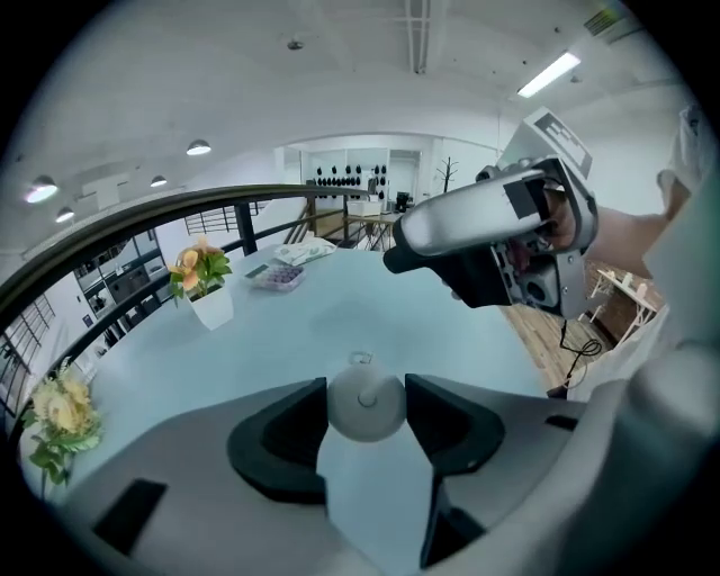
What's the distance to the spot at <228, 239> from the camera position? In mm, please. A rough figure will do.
~3785 mm
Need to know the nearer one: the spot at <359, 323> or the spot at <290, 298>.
the spot at <359, 323>
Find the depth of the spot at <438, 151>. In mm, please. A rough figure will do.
~2810 mm
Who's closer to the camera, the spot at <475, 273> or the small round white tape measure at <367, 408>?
the small round white tape measure at <367, 408>
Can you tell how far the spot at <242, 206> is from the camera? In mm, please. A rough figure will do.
~589 mm
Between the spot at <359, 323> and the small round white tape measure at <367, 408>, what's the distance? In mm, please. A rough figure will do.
~201 mm
